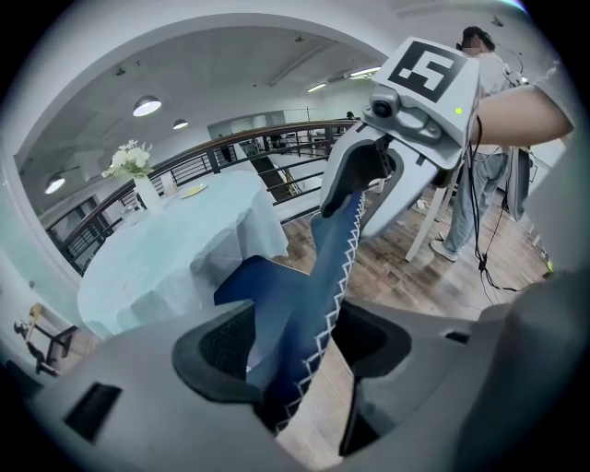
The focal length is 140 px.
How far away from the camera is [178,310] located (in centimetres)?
22.0

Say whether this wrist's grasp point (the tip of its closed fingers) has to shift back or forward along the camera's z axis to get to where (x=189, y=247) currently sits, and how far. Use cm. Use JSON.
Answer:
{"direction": "forward", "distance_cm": 14.3}

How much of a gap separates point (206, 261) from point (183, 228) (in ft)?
0.497

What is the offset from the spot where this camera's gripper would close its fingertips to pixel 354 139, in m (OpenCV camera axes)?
(0.056, -0.153, 0.014)

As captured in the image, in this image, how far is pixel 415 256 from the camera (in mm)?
962

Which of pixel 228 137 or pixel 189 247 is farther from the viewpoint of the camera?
pixel 228 137

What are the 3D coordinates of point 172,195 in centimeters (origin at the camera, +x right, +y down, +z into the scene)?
(-70.1, -21.9, 64.4)

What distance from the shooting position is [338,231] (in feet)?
0.380

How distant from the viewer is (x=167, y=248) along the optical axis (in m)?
0.260

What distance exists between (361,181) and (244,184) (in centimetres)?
45.7

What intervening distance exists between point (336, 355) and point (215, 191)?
106.1 cm

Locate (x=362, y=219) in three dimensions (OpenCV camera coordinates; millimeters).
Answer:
(63, -12, 119)

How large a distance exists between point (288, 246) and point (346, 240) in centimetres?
120.2

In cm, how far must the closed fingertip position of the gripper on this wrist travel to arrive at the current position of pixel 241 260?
27.6

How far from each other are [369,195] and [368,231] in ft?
6.956

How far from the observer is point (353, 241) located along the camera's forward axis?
101 millimetres

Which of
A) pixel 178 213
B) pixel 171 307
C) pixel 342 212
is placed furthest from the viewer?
pixel 178 213

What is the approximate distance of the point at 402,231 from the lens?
1.211m

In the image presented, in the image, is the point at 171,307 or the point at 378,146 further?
the point at 171,307

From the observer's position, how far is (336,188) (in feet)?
0.459

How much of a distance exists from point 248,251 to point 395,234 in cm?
139.8

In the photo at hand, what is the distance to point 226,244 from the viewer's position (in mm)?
298

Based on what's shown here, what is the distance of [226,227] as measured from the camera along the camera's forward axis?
0.298m

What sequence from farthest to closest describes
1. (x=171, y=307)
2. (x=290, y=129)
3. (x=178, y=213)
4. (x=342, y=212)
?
(x=290, y=129) > (x=178, y=213) > (x=171, y=307) > (x=342, y=212)

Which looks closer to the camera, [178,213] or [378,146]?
[378,146]

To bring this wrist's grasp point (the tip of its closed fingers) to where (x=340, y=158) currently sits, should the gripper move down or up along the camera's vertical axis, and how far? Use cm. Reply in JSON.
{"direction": "up", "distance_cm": 13.4}

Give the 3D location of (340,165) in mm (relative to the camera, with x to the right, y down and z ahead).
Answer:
(49, -71, 133)
